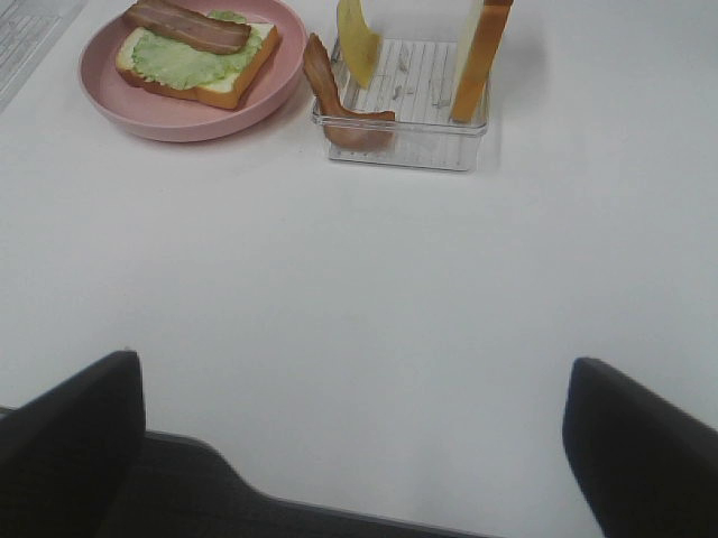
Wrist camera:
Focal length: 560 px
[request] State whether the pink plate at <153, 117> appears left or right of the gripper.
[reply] left
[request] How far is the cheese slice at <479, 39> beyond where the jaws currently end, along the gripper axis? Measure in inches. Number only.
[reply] 13.1
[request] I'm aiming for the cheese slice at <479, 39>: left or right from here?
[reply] right
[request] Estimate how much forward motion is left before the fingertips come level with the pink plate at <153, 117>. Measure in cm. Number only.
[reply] 40.4
